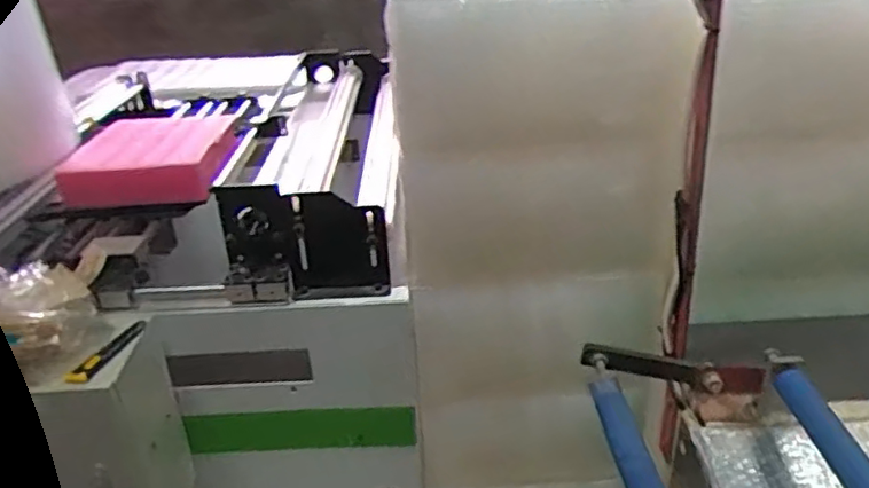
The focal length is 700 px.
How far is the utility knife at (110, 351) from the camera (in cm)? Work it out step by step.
Edge pixels: (69, 383), (145, 321)
Real size parallel to the image plane ≈ 16.4 cm
Size in the image = √((145 − 69)² + (383 − 321)²) = 98 px
Depth = focal length × real size ÷ size in the image = 700 × 16.4 ÷ 98 = 117.1 cm
